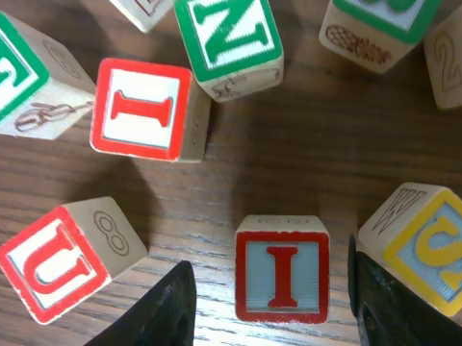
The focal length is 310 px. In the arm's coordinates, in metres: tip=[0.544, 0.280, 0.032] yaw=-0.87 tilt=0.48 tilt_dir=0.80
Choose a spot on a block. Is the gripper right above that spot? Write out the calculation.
Block: pixel (76, 249)
Going straight down, the gripper lands at: (263, 286)
Error right in the image ≈ -0.062 m
Error up in the image ≈ 0.009 m
Image right, in the arm's axes = (cos(yaw), sin(yaw)) = (cos(-0.87), sin(-0.87)) = (0.645, -0.764)
Image up, in the arm's axes = (-sin(yaw), cos(yaw)) = (0.764, 0.645)
Move = error right × image right + error up × image up = -0.062 × (0.645, -0.764) + 0.009 × (0.764, 0.645) = (-0.033, 0.053) m
Target = tip + move = (0.544, 0.280) + (-0.033, 0.053) = (0.511, 0.333) m
Length of the move = √((-0.033)² + 0.053²) = 0.062 m
Lined up (within 0.02 m)? 0.062 ≥ 0.02, so no
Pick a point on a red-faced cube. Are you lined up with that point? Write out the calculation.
Red-faced cube: pixel (150, 116)
Going straight down, the gripper lands at: (263, 286)
Error right in the image ≈ -0.037 m
Error up in the image ≈ 0.052 m
Image right, in the arm's axes = (cos(yaw), sin(yaw)) = (cos(-0.87), sin(-0.87)) = (0.645, -0.764)
Image up, in the arm's axes = (-sin(yaw), cos(yaw)) = (0.764, 0.645)
Move = error right × image right + error up × image up = -0.037 × (0.645, -0.764) + 0.052 × (0.764, 0.645) = (0.016, 0.062) m
Target = tip + move = (0.544, 0.280) + (0.016, 0.062) = (0.560, 0.342) m
Length of the move = √(0.016² + 0.062²) = 0.064 m
Lined up (within 0.02 m)? 0.064 ≥ 0.02, so no
